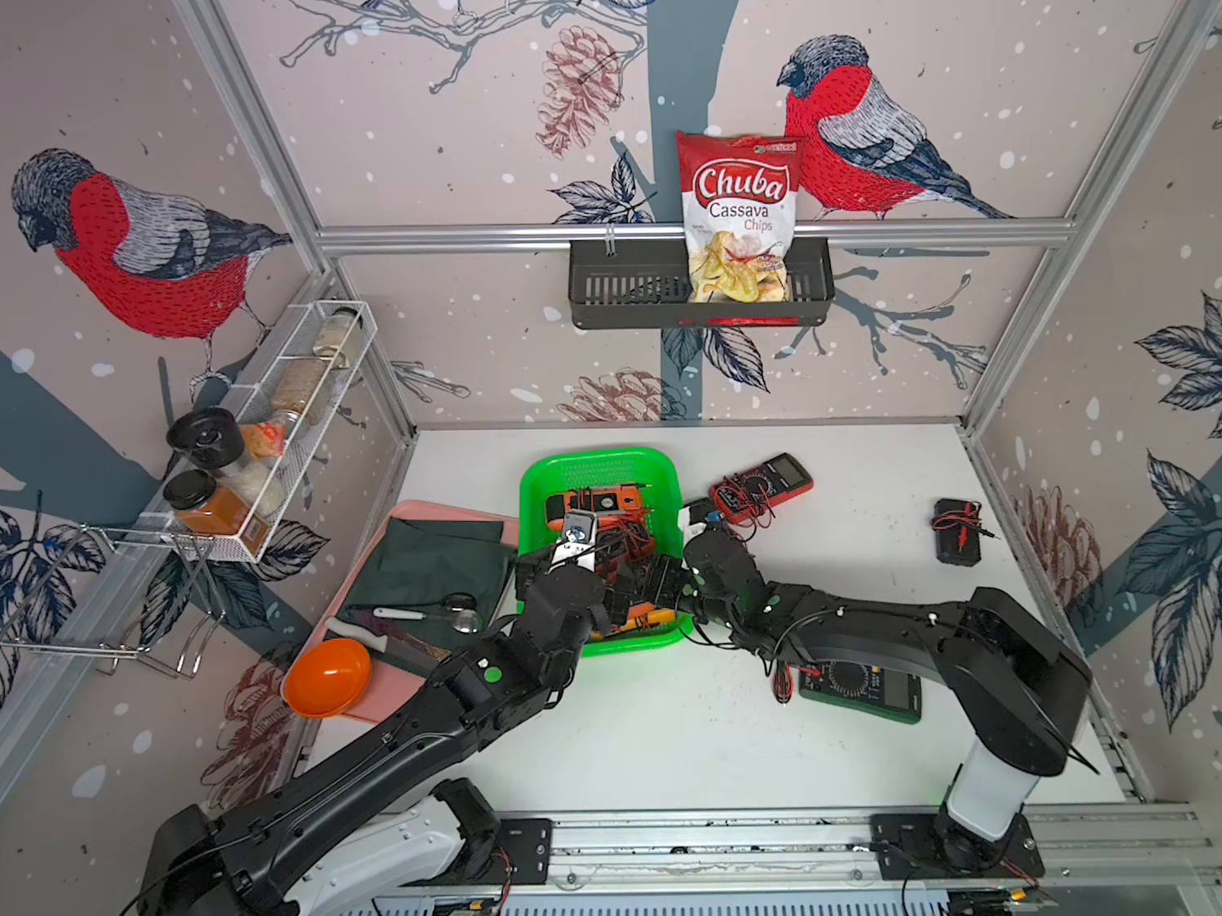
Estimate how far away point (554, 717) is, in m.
0.86
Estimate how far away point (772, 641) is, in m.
0.65
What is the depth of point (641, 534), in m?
0.98
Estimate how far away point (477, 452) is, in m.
1.19
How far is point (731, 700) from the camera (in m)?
0.87
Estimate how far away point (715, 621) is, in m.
0.73
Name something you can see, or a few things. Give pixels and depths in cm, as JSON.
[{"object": "dark green cloth", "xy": [410, 558], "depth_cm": 101.8}]
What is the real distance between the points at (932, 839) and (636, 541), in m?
0.56
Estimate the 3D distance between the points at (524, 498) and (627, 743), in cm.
41.2
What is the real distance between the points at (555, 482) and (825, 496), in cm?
49.7
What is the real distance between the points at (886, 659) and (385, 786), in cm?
43.7
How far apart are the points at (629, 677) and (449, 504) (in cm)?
48.3
